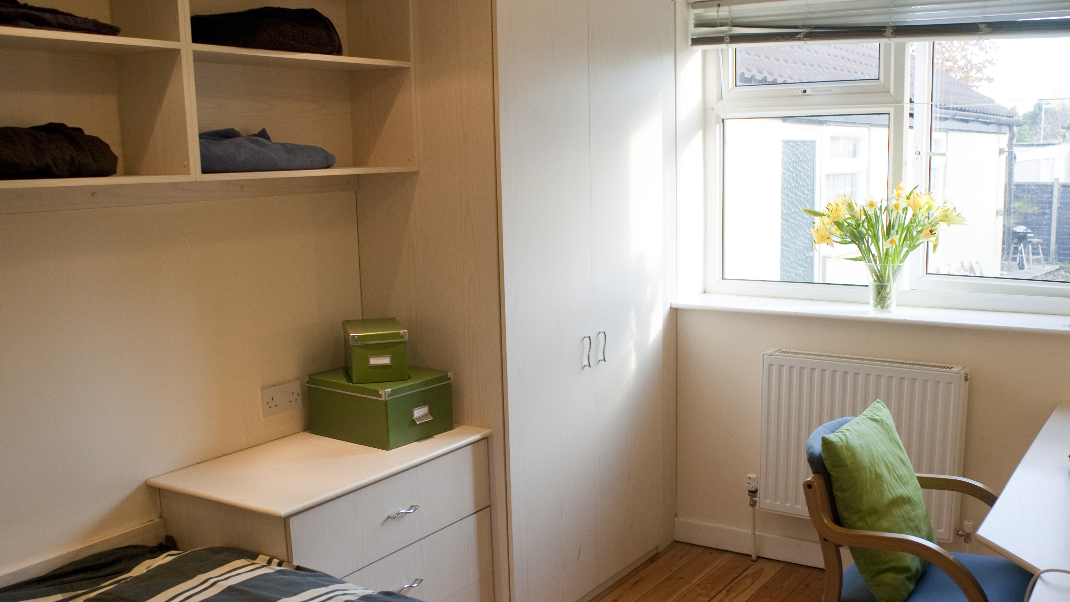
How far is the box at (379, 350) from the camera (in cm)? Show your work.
Edge pixels: (344, 351), (407, 351)
Physical size ≈ 19.2 cm
Apparent size = 407 − 344 = 63 px
Focal length ≈ 1020 px
Depth = focal length × physical size ÷ apparent size = 1020 × 19.2 ÷ 63 = 310.9 cm
